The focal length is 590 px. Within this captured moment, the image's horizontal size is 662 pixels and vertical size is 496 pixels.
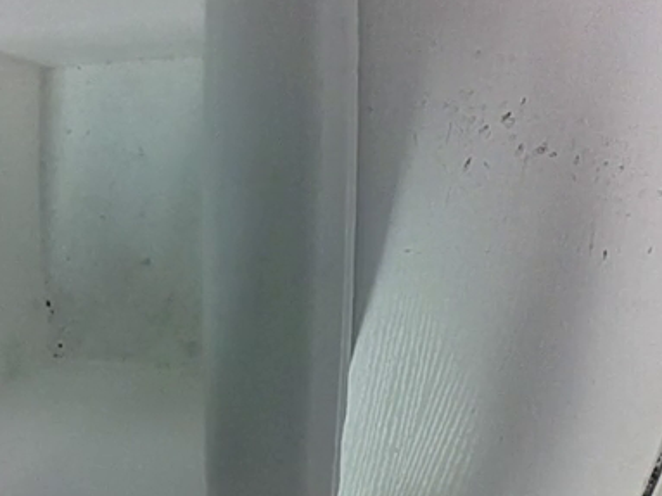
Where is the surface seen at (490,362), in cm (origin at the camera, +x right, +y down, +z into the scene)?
(9.0, 6.3, 32.2)

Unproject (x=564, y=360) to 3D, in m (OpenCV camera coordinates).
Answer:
(0.136, 0.062, 0.321)

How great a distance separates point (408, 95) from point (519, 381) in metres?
0.17

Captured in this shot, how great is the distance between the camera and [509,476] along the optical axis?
12.99 inches

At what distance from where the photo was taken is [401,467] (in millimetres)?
331

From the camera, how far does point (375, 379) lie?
1.066ft

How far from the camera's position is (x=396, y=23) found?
301mm

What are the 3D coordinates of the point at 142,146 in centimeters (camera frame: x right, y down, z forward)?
(-10.3, -5.7, 31.2)

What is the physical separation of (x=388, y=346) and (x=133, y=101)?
195 millimetres

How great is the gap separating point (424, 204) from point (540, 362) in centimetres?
11.2

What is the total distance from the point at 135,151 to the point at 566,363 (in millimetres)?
272

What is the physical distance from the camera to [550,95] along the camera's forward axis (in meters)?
0.30

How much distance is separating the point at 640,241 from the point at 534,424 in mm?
122

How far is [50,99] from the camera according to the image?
304 millimetres

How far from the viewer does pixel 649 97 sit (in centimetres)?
30.1

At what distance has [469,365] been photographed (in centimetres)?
32.3

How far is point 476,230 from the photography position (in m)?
0.31

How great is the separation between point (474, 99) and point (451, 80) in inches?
0.61
